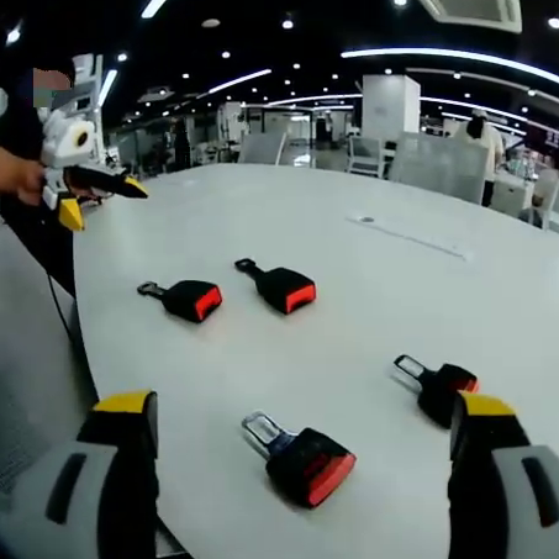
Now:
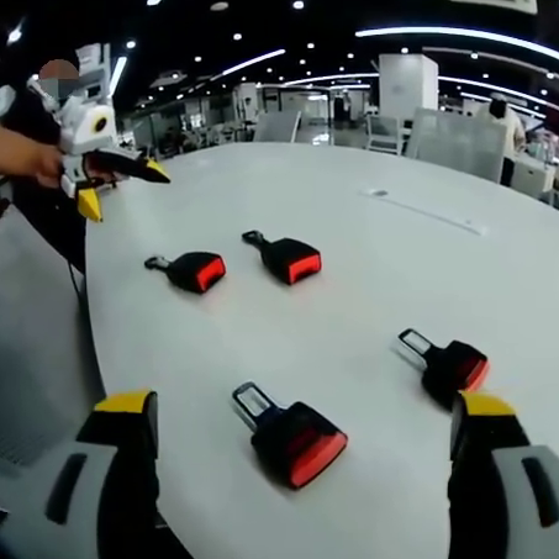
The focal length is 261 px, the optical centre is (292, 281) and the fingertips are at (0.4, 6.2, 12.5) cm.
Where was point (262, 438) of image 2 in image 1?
[275, 464]
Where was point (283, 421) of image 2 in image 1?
[294, 446]
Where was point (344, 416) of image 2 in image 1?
[350, 438]
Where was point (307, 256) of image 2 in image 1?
[303, 286]
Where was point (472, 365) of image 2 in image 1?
[463, 385]
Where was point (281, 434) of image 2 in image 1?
[294, 459]
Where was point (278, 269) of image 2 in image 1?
[274, 299]
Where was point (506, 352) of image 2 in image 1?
[493, 370]
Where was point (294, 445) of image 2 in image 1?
[309, 467]
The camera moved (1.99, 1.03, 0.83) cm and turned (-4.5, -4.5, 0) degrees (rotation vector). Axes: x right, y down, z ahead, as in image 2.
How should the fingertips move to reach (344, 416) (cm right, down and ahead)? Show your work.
In image 1: (350, 438)
Lens distortion: too large to triangulate
Estimated depth ≈ 17.0 cm
Right of the camera ≈ 3.8 cm
Down from the camera ≈ 9.8 cm
Offset = (right, down, depth) - fingertips = (3.8, 9.8, 17.0) - (0.4, 6.2, 12.5) = (3.4, 3.6, 4.5) cm
Between the fingers? no
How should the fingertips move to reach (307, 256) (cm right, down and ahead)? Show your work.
In image 1: (303, 286)
Lens distortion: small
With the camera's turn undone = (303, 286) rotated by (4.5, 4.5, 0) degrees = (324, 265)
Shift in x = 324 - 307 = 17 px
Pixels from centre = 324 - 292 = 32 px
Depth = (focal length · move right - pixels from centre · move ahead) / shift = (261 · 1.99 - 32 · 0.83) / 17 = (519.39 - 26.56) / 17 = 492.83 / 17 = 29.0 cm
Right of the camera = (x - centre x) · depth / focal length = (307 - 292) · 29.0 / 261 = 1.7 cm
Down from the camera = (y - centre y) · depth / focal length = (256 - 281) · 29.0 / 261 = -2.8 cm
Offset = (right, down, depth) - fingertips = (1.7, -2.8, 29.0) - (0.4, 6.2, 12.5) = (1.3, -9.0, 16.5) cm
Between the fingers? no
